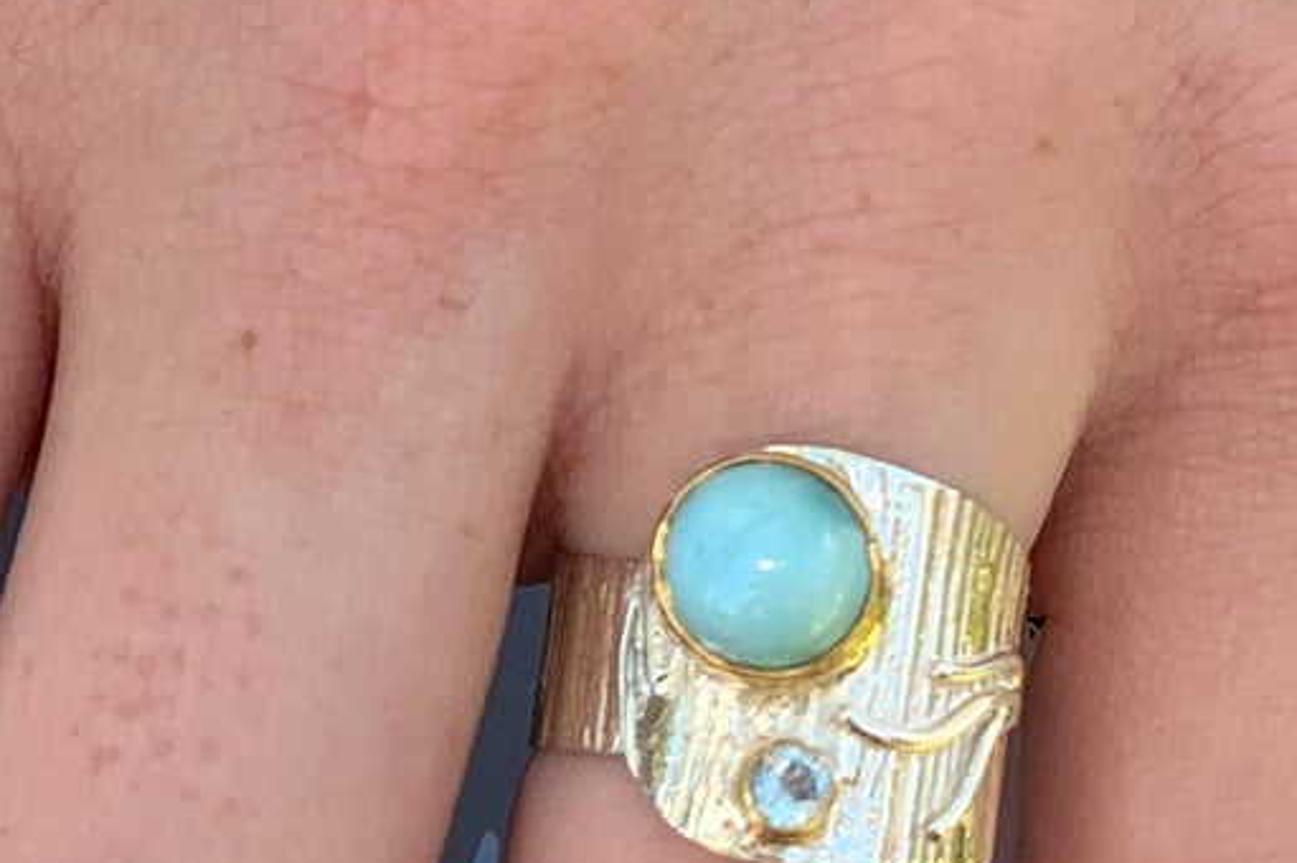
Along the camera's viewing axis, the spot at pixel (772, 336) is 22.7cm out.
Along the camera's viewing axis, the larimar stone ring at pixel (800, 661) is 22.1cm out.
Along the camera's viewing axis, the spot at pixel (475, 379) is 22.6cm out.
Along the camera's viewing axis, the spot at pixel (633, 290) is 23.0cm out.
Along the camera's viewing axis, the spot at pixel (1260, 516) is 23.7cm out.
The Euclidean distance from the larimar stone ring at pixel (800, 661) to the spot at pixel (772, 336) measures 1.5cm.
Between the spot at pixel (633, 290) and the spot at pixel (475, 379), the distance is 0.9cm.
